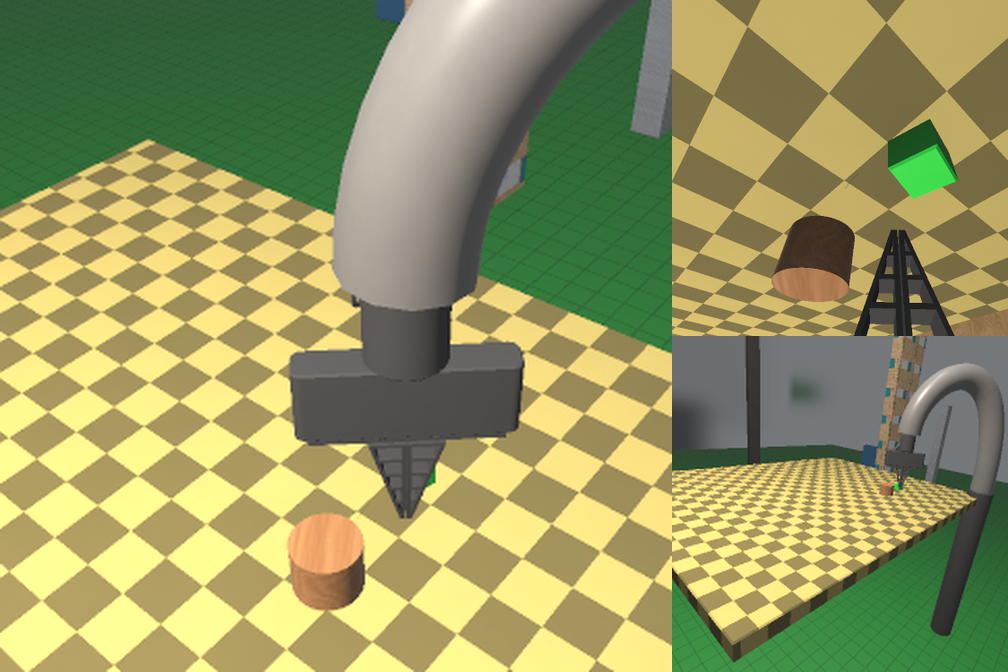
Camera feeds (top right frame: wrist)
Tell me which of pixel (778, 4) and the cylinder near (815, 260) is more distant from the lens.
=> The farther one is the cylinder near (815, 260).
Judging by depth only, is pixel (676, 175) nearer to the viewer than pixel (862, 93)?
=> no
Distance between the cube near (920, 160) and pixel (744, 82) please
(in inches)
=> 3.1in or so.
For pixel (783, 185) and the cube near (920, 160), which is farther from the camera?
=> My answer is pixel (783, 185).
